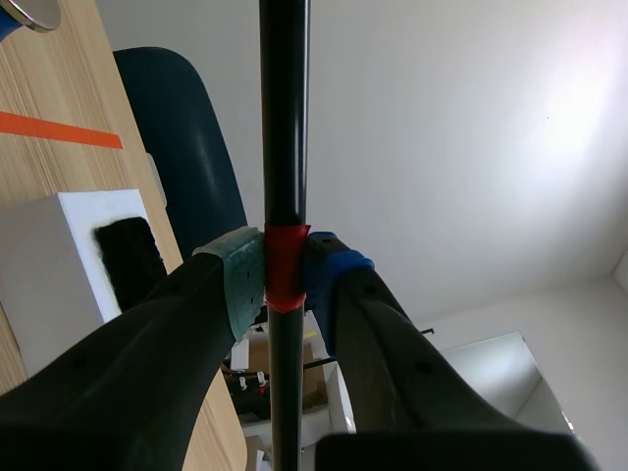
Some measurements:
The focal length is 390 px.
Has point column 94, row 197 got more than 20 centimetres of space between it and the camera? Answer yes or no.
Yes.
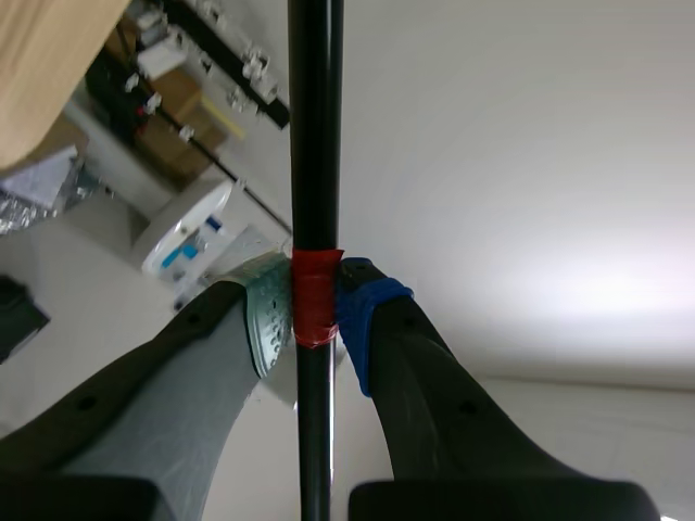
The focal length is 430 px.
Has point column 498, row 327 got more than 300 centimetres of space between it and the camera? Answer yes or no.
No.
